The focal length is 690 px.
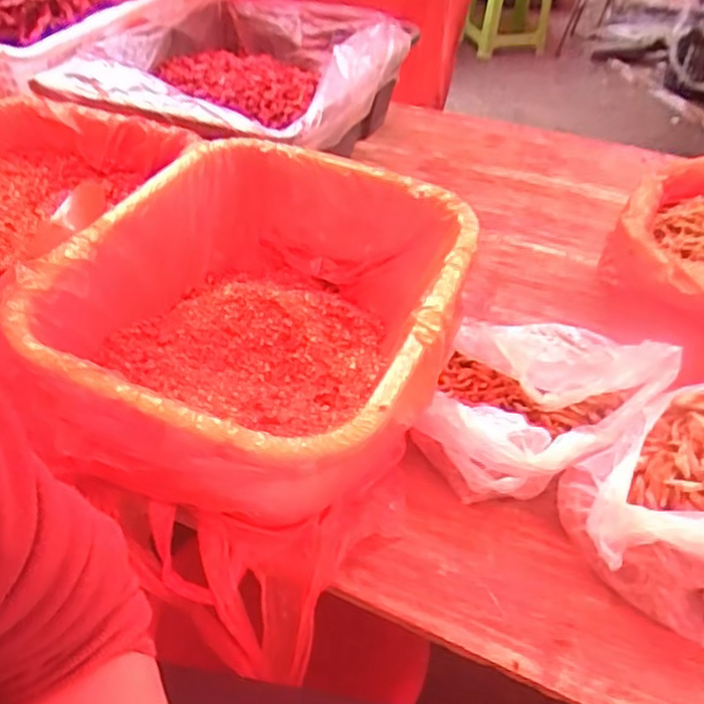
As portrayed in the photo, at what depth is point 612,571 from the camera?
0.511 metres

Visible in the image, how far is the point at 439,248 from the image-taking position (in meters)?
0.677

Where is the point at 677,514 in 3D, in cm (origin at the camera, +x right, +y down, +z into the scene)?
(23.4, 11.8, 50.9)

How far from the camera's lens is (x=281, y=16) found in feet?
3.763

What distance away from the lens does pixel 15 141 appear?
81.5 cm

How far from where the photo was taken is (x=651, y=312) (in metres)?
0.672

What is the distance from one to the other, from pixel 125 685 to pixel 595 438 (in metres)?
0.392

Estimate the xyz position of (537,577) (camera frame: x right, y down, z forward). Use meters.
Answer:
(0.140, 0.172, 0.526)

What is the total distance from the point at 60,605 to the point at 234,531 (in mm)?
202

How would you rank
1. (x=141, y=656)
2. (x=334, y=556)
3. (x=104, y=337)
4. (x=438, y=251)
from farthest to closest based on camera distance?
(x=438, y=251) > (x=104, y=337) > (x=334, y=556) > (x=141, y=656)

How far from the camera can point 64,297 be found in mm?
550

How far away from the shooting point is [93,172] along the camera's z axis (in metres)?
0.808

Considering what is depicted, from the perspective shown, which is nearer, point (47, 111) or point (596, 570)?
point (596, 570)

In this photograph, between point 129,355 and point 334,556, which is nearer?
point 334,556

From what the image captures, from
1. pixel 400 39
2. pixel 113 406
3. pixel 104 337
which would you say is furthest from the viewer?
pixel 400 39

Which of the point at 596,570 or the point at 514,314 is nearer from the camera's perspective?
the point at 596,570

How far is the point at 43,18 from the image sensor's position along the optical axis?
99.2cm

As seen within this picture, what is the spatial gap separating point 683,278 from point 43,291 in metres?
0.561

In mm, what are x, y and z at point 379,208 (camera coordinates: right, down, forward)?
(27, -150, 737)

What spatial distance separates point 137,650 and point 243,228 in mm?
492

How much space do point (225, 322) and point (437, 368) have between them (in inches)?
8.71

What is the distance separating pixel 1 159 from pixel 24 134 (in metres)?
0.046

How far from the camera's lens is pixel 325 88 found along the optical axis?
881 millimetres
